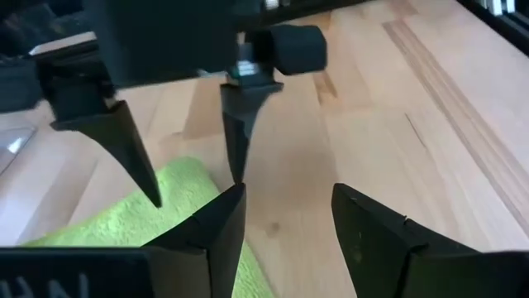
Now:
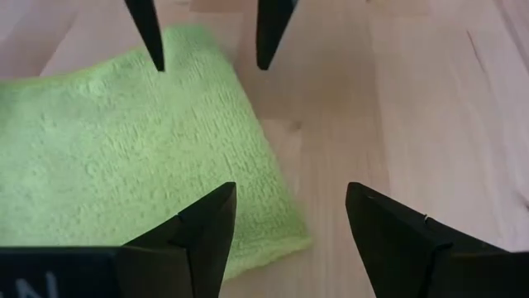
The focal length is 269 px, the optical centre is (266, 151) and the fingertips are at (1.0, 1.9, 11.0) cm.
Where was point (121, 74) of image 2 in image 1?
[132, 210]
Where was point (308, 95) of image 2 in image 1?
[282, 196]
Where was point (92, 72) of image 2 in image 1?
[109, 213]
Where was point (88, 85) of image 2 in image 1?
[108, 224]
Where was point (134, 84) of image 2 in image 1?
[142, 216]
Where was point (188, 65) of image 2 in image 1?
[181, 195]
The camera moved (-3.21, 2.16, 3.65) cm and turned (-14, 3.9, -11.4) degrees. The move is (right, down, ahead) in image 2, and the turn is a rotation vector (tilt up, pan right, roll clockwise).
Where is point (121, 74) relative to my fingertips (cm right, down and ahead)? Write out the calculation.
In image 1: (132, 210)
Lens distortion: small
Without the rotation = (132, 210) rotated by (14, -3.9, 11.4) degrees = (107, 115)
Parallax in y = 115 - 74 = 41 px
Pixels from centre = 115 - 151 = -36 px
Depth = (focal length * move down - pixels from centre * move ahead) / parallax = (269 * 2.16 - (-36) * 3.65) / 41 = (581.04 - (-131.4)) / 41 = 712.44 / 41 = 17.4 cm
Right of the camera = (x - centre x) * depth / focal length = (121 - 266) * 17.4 / 269 = -9.4 cm
Down from the camera = (y - centre y) * depth / focal length = (74 - 151) * 17.4 / 269 = -5.0 cm
From the fingertips = (right, down, depth) - fingertips = (-9.4, -5.0, 17.4) - (1.0, 1.9, 11.0) = (-10.4, -6.9, 6.4) cm
Would the fingertips close on that exact spot? no
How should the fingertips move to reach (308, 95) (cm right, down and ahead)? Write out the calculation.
In image 1: (282, 196)
Lens distortion: small
Without the rotation = (282, 196) rotated by (14, -3.9, 11.4) degrees = (261, 131)
Parallax in x = 261 - 308 = -47 px
Pixels from centre = 261 - 266 = -5 px
Depth = (focal length * move right - pixels from centre * move ahead) / parallax = (269 * (-3.21) - (-5) * 3.65) / (-47) = (-863.49 - (-18.25)) / (-47) = -845.24 / (-47) = 18.0 cm
Right of the camera = (x - centre x) * depth / focal length = (308 - 266) * 18.0 / 269 = 2.8 cm
Down from the camera = (y - centre y) * depth / focal length = (95 - 151) * 18.0 / 269 = -3.7 cm
From the fingertips = (right, down, depth) - fingertips = (2.8, -3.7, 18.0) - (1.0, 1.9, 11.0) = (1.8, -5.6, 7.0) cm
Would the fingertips close on that exact spot? no
